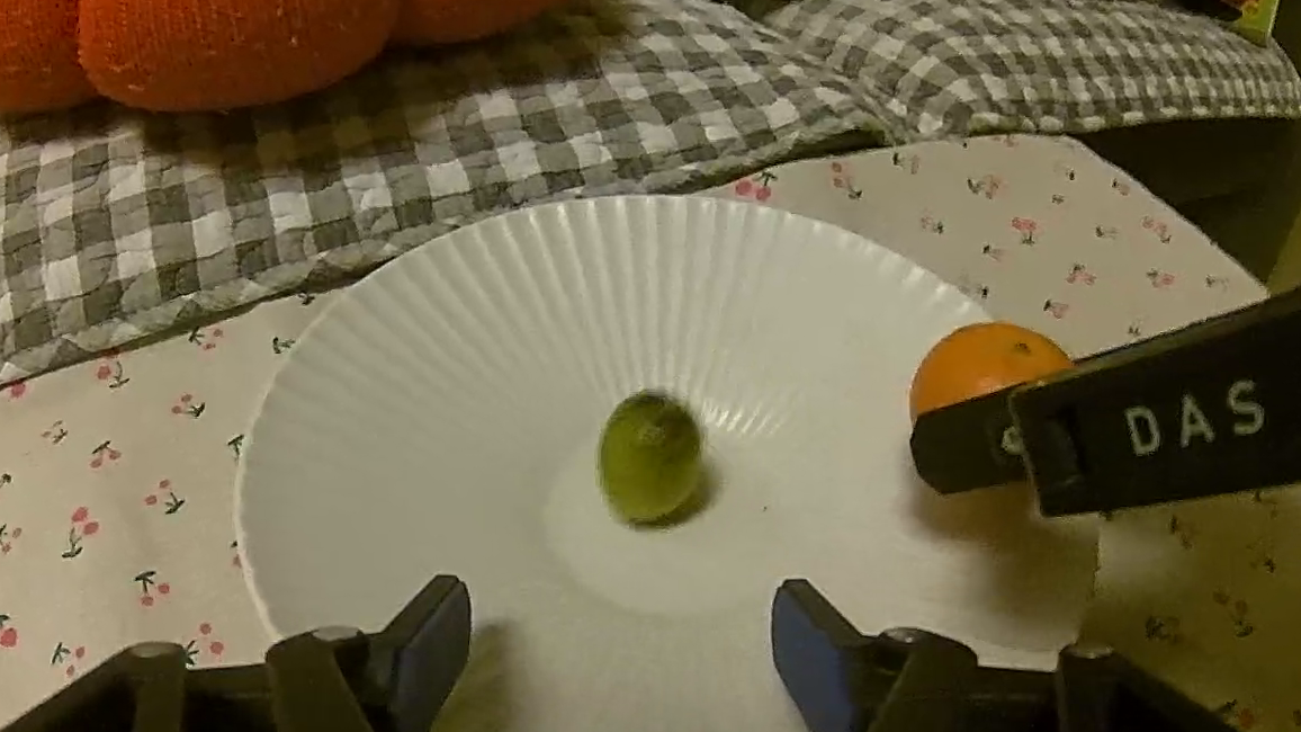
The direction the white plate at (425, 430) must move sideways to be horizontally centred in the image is right.
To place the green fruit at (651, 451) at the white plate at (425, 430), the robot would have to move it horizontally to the left in the image.
